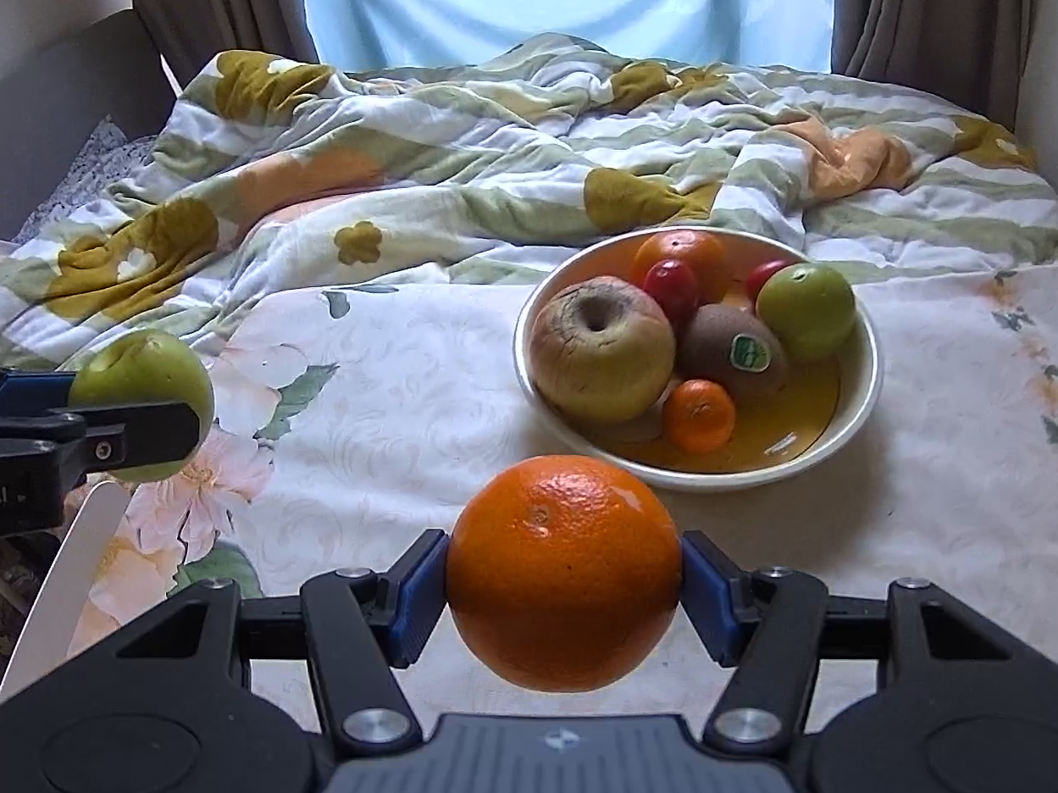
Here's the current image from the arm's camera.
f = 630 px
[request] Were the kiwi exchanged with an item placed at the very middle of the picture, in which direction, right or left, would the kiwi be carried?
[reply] left
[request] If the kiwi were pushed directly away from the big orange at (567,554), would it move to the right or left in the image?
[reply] right
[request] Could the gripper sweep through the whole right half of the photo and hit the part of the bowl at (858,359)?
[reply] yes
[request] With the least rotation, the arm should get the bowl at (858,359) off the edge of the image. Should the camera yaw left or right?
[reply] left
